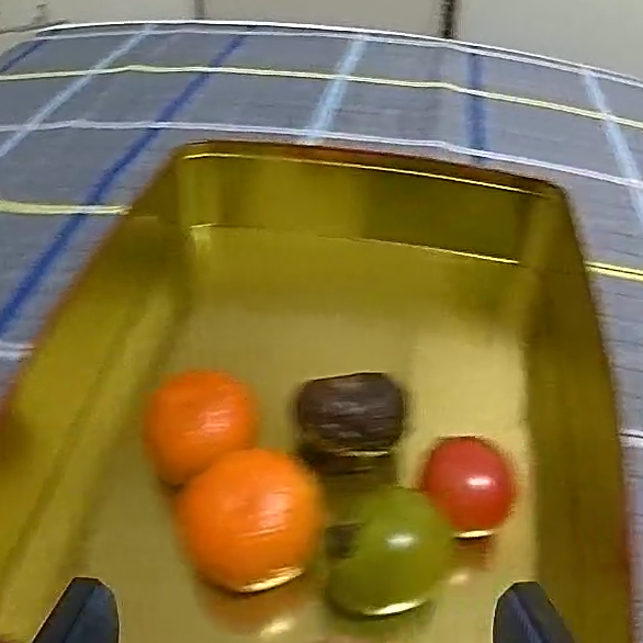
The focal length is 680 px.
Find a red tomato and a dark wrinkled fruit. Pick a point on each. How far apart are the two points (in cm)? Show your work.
Red tomato: at (466, 478), depth: about 19.3 cm
Dark wrinkled fruit: at (351, 418), depth: about 20.7 cm
Offset across the image: about 3.8 cm
Depth offset = 20.7 - 19.3 = 1.4 cm
Straight-line distance = sqrt(offset across the image^2 + depth offset^2) = sqrt(3.8^2 + 1.4^2) = 4.0 cm
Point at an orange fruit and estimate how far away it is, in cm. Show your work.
Location: (199, 418)
Edges: (145, 447), (248, 390)
Size in pixels = sqrt((248 - 145)^2 + (447 - 390)^2) = 118 px
Physical size: about 3.7 cm
Distance = focal length * physical size / size in pixels = 680 * 3.7 / 118 = 21.3 cm
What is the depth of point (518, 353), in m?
0.27
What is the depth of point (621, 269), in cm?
31.0
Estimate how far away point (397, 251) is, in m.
0.31
